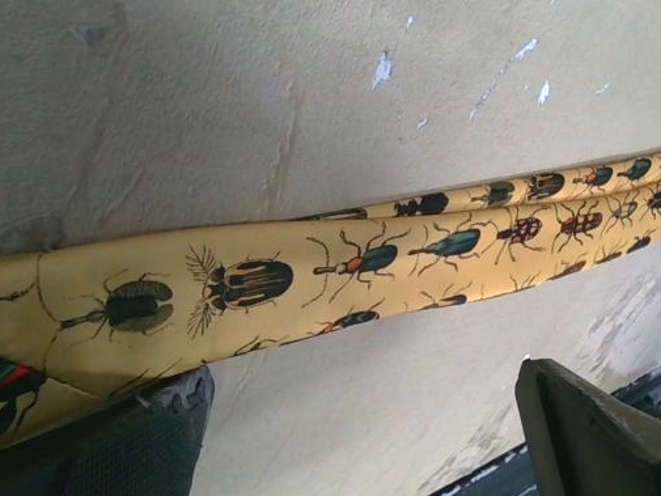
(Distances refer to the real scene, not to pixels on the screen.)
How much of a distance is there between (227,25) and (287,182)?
0.126 ft

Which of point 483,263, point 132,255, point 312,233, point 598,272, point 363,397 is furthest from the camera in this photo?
point 598,272

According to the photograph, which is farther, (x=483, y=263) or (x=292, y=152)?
(x=483, y=263)

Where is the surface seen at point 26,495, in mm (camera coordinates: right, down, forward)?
(-40, 33, 79)

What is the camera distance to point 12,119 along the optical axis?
9.8 centimetres

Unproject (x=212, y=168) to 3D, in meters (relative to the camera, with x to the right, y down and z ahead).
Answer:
(-0.024, -0.016, 0.123)

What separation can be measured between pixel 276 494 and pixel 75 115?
159 millimetres

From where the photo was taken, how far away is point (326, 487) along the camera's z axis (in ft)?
0.76

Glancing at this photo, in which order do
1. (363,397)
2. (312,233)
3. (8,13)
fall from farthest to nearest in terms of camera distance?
(363,397) → (312,233) → (8,13)

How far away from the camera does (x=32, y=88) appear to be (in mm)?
97

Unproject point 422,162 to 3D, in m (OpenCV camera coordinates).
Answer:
(0.027, -0.024, 0.161)

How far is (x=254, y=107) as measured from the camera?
121 millimetres

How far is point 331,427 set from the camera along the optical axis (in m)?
0.21

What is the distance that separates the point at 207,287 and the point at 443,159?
0.260 ft

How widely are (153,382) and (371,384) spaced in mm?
99

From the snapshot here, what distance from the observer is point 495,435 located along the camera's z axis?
334mm

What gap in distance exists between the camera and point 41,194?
10.6cm

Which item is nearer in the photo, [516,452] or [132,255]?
[132,255]

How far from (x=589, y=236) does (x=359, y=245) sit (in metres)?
0.13

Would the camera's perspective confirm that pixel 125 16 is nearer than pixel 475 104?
Yes

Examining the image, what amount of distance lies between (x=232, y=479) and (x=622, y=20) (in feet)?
0.66

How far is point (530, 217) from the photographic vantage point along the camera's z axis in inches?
7.69

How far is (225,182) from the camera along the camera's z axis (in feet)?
0.42
